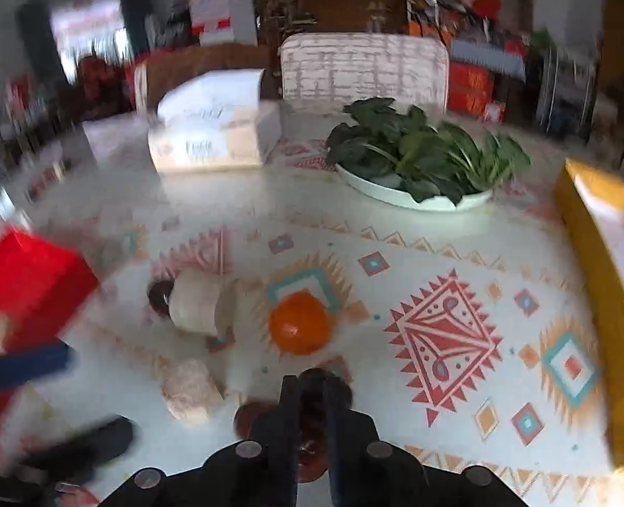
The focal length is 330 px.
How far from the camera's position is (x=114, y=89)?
9.190ft

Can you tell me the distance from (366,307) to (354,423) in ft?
0.38

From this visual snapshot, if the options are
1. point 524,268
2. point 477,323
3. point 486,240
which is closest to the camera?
point 477,323

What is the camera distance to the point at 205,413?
14.0cm

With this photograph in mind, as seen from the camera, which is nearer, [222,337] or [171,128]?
[222,337]

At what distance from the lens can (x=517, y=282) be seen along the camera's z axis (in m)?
0.20

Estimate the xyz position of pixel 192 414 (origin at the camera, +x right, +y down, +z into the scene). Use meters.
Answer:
(-0.059, 0.077, 0.137)

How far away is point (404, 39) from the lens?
2.081ft

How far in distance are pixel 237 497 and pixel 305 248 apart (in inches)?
7.60

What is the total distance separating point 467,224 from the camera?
0.25 m

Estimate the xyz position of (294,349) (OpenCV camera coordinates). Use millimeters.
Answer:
(-9, 48, 159)

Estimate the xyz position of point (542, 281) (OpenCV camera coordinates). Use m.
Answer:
(0.175, 0.014, 0.201)

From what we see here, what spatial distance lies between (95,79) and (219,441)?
3.83 metres

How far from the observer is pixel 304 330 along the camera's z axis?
157 millimetres

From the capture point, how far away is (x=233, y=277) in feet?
0.73

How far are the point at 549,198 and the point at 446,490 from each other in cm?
34.8

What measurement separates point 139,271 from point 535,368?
0.953ft

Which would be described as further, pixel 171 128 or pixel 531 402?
pixel 171 128

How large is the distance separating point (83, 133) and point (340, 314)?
36.37 inches

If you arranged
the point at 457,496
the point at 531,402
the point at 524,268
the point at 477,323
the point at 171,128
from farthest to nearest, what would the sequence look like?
the point at 171,128 → the point at 524,268 → the point at 477,323 → the point at 531,402 → the point at 457,496

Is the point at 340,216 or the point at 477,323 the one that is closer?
the point at 477,323

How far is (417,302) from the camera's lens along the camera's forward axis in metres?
0.20

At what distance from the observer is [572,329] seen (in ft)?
0.55
